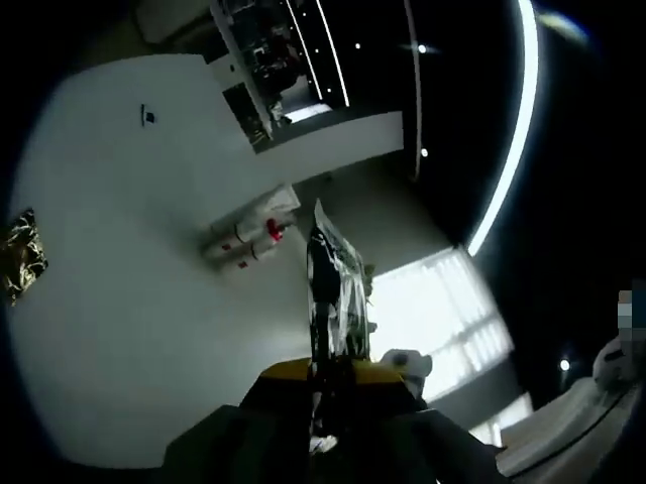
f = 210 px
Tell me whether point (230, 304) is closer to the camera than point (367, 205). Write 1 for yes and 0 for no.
1

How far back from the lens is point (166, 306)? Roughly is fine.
20 cm

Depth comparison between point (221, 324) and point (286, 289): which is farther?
point (286, 289)

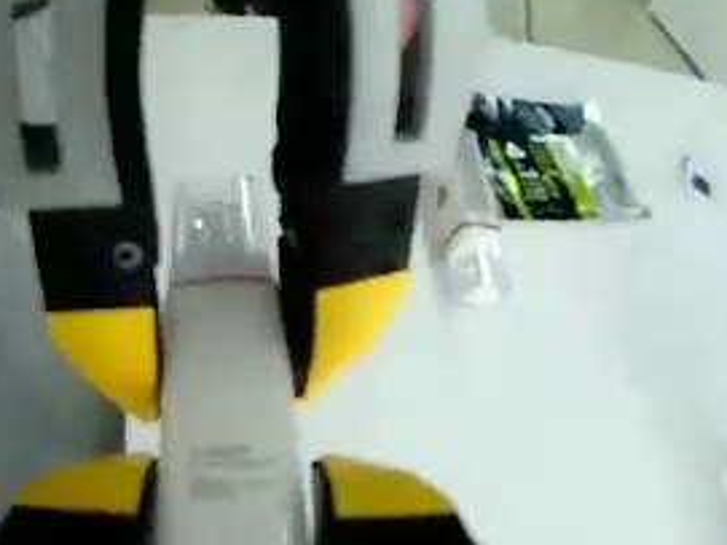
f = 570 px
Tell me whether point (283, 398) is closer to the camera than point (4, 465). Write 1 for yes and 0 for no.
1

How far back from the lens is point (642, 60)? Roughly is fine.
238 cm

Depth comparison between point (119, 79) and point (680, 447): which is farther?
point (680, 447)

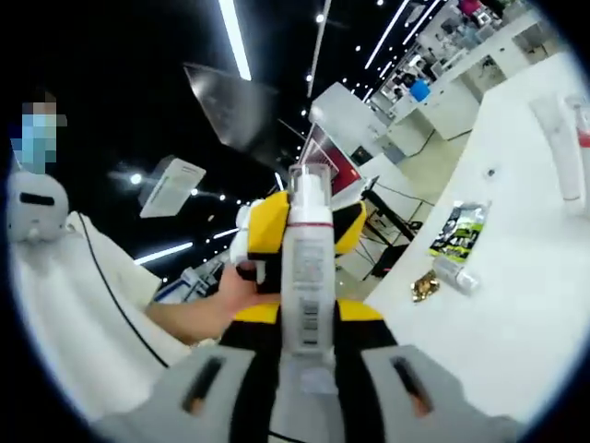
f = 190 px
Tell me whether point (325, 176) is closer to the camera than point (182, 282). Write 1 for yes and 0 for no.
1

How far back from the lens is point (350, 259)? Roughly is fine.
196 cm

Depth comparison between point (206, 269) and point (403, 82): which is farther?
point (206, 269)

